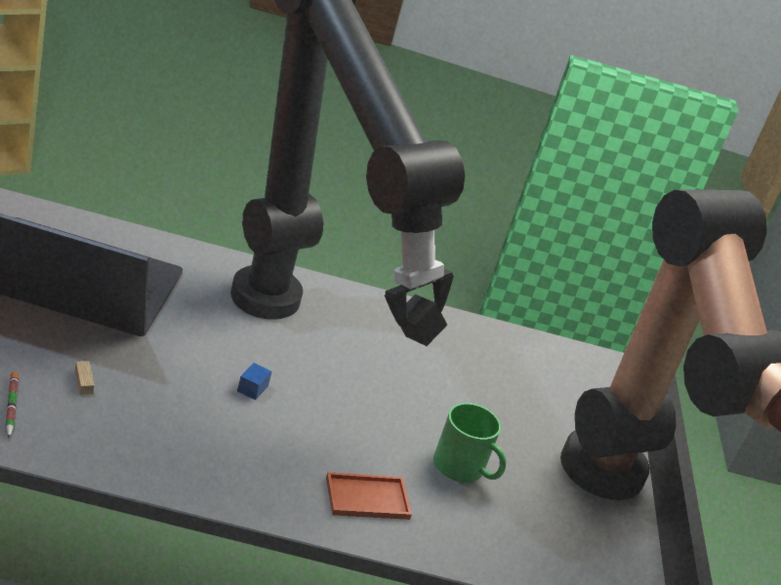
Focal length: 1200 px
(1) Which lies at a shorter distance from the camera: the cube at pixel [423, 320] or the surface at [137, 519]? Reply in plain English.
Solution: Of the surface at [137, 519] and the cube at pixel [423, 320], the one nearer the lens is the cube at pixel [423, 320].
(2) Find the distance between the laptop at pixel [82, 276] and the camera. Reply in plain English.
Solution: The depth of the laptop at pixel [82, 276] is 6.0 feet.
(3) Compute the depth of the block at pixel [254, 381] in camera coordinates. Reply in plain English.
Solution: Relative to the camera, the block at pixel [254, 381] sits at a depth of 6.1 feet.
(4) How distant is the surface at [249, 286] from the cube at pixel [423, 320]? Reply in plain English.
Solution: The real-world distance between the cube at pixel [423, 320] and the surface at [249, 286] is approximately 1.5 feet.
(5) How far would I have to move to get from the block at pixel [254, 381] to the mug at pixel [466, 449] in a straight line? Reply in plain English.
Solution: The real-world distance between the block at pixel [254, 381] and the mug at pixel [466, 449] is approximately 1.1 feet.
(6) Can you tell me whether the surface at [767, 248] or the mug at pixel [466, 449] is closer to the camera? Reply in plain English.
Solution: Between the surface at [767, 248] and the mug at pixel [466, 449], the lens is nearest to the mug at pixel [466, 449].
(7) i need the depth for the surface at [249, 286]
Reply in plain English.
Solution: From where the picture was taken, the surface at [249, 286] is about 6.7 feet away.
